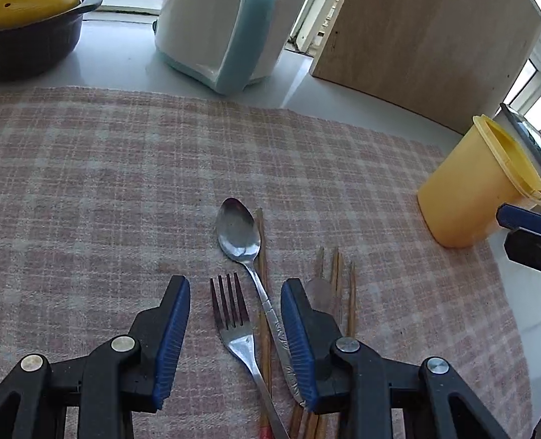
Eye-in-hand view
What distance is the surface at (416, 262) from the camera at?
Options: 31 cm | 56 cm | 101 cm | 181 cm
31 cm
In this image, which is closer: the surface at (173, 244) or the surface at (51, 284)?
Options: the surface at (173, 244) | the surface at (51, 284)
the surface at (51, 284)
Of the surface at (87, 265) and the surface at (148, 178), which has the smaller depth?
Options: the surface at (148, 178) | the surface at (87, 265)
the surface at (87, 265)
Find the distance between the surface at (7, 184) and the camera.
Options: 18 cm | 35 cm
18 cm
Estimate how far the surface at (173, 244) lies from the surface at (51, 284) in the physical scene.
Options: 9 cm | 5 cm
9 cm
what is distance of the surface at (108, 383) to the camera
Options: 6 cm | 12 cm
6 cm
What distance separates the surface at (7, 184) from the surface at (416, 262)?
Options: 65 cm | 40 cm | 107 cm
40 cm
